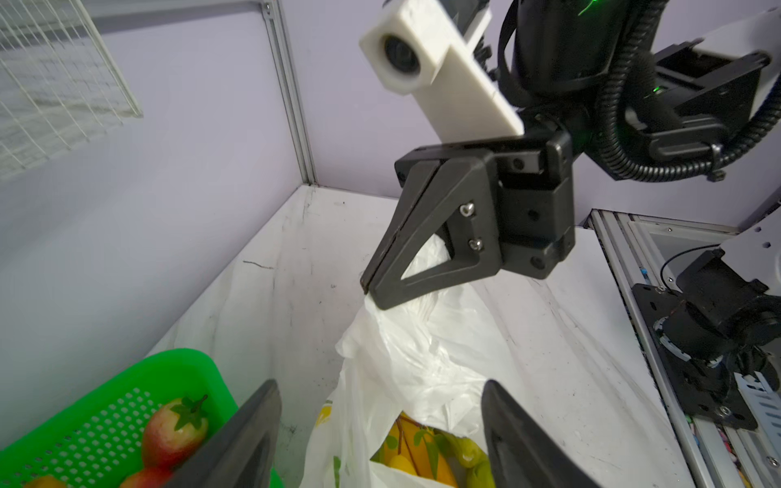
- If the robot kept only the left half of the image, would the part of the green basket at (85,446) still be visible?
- Yes
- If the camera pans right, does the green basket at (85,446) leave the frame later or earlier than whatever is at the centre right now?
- Earlier
